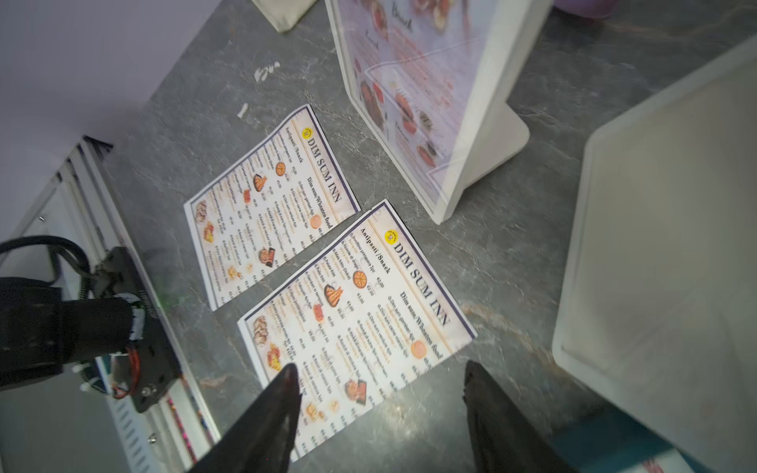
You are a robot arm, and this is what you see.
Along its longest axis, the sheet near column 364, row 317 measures 20.6 centimeters.
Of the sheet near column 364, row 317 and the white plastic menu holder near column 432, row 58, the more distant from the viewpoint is the sheet.
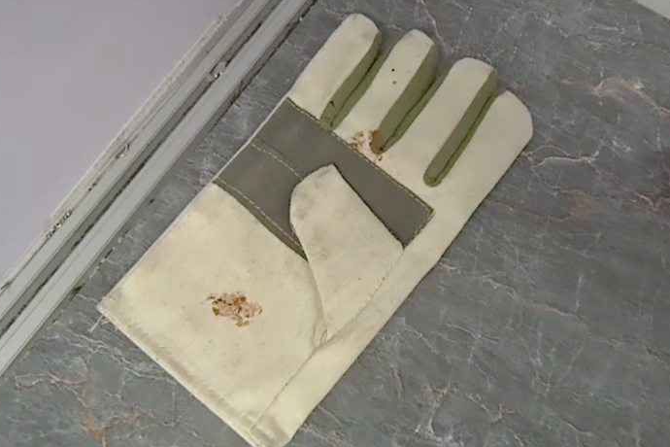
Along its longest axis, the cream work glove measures 25.3 centimeters.
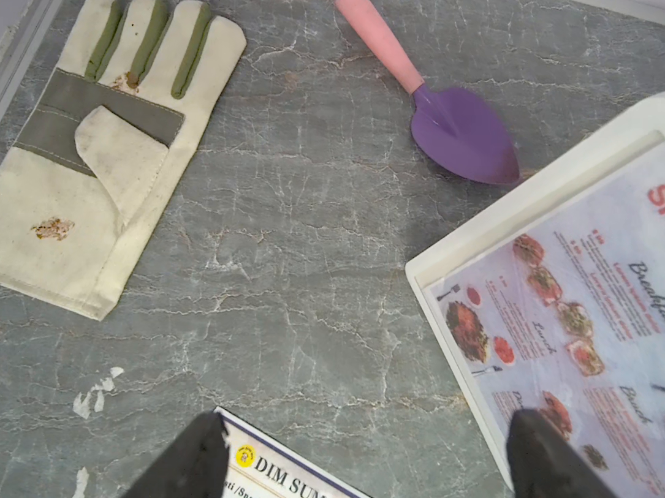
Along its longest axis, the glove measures 24.5 centimeters.
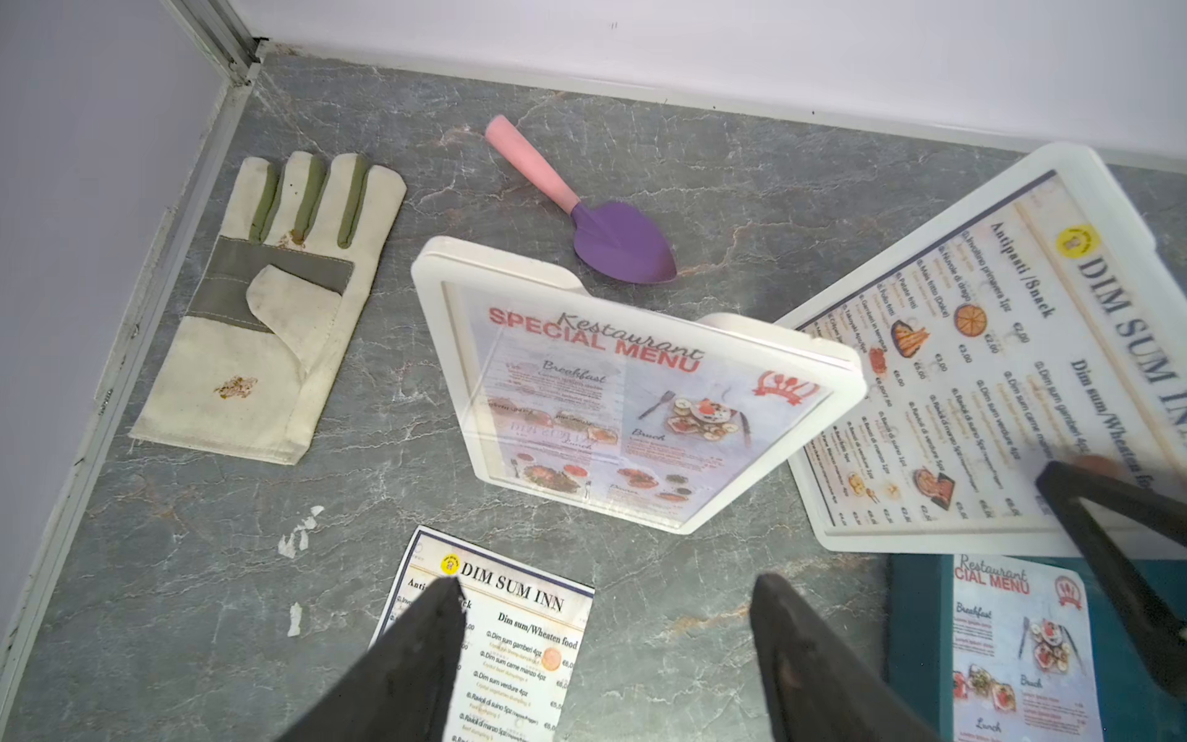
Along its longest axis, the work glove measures 25.5 centimeters.
